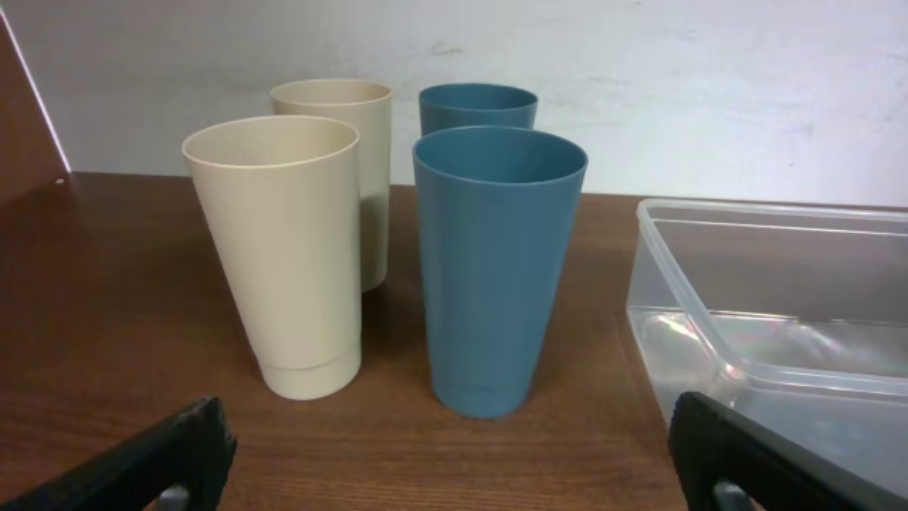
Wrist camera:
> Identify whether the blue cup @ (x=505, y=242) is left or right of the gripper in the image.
right
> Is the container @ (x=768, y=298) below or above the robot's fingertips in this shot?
Above
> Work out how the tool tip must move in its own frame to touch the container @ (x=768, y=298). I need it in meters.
right: 0.26; down: 0.13; forward: 0.26
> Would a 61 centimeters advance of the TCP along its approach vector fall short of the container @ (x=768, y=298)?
No
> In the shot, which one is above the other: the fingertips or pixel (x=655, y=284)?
Pixel (x=655, y=284)
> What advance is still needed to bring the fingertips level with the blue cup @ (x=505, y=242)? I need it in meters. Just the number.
0.13
